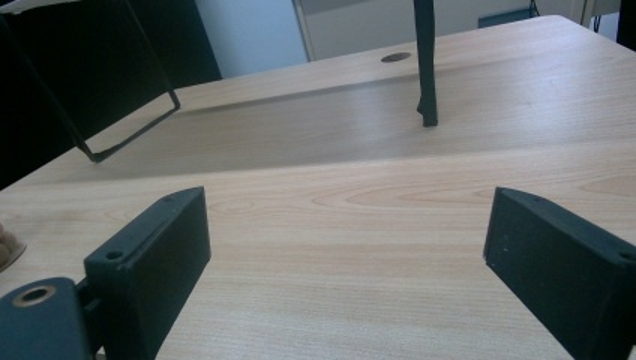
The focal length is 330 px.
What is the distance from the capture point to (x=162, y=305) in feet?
0.231

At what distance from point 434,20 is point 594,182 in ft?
0.539

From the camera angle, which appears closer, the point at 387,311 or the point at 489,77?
the point at 387,311

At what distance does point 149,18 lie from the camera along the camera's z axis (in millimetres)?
1402

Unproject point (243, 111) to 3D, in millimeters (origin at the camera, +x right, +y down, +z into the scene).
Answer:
(-114, -104, 502)

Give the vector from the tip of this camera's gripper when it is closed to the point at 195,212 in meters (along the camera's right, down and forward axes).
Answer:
(-0.042, 0.002, -0.025)

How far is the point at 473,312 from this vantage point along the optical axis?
0.483 ft

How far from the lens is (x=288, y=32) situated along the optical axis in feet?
5.711

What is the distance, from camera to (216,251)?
0.753ft

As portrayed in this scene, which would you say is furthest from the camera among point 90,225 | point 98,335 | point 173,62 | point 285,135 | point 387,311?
point 173,62

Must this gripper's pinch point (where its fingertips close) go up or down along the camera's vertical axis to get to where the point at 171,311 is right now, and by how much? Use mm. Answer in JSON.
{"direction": "down", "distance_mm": 24}

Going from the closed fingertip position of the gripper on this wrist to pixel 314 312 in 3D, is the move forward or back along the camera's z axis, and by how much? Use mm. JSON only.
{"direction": "forward", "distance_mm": 55}

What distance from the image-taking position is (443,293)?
160 millimetres

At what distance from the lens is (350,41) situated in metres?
1.693

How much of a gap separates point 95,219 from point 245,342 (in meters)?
0.240

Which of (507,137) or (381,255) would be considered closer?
(381,255)

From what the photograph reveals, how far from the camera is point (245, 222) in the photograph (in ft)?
0.822

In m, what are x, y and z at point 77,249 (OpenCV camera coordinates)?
(-0.206, 0.060, 0.277)

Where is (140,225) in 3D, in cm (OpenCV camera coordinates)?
(-4.0, 1.0, 7.3)

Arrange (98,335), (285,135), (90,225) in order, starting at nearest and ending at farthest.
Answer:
(98,335) < (90,225) < (285,135)

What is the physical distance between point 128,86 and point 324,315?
1277 mm

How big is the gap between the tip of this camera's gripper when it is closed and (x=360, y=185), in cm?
14.6

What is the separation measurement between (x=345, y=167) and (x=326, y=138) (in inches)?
2.75

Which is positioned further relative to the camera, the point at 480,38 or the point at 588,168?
the point at 480,38

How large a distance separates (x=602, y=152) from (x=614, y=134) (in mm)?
29

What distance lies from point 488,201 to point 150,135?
49.2cm

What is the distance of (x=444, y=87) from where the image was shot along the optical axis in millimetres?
386
